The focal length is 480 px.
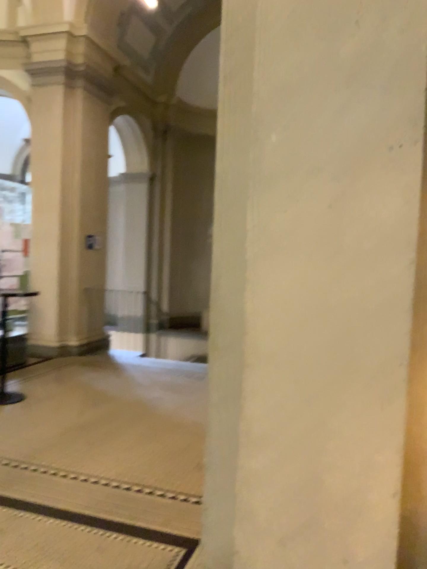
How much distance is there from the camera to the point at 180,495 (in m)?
3.04

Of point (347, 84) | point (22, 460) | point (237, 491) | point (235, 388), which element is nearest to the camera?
point (347, 84)

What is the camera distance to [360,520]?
5.10 feet

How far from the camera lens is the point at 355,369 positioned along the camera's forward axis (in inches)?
60.9

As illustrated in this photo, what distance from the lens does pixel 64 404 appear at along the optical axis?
478 cm

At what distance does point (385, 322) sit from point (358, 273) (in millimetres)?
175

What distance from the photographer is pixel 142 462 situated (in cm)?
352

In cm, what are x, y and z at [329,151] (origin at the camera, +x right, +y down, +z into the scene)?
(37, -43, 155)

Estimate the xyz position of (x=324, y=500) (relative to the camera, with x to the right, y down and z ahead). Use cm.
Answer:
(36, 72, 159)

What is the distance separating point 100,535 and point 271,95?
2380 mm

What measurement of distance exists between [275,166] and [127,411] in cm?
363

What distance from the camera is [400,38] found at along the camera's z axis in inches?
57.7

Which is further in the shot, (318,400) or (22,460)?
(22,460)

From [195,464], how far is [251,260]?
235cm

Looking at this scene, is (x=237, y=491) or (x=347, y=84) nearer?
(x=347, y=84)

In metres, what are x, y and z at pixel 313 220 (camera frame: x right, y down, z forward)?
(0.32, -0.21, 1.57)

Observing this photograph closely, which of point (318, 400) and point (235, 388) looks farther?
point (235, 388)

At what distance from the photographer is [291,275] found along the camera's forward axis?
160 centimetres

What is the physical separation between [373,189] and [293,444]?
0.88 m

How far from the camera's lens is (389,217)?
4.91 ft

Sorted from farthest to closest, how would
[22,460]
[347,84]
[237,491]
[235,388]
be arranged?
[22,460] → [235,388] → [237,491] → [347,84]

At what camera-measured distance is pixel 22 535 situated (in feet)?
8.40

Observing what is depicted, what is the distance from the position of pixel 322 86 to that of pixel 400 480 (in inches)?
53.2
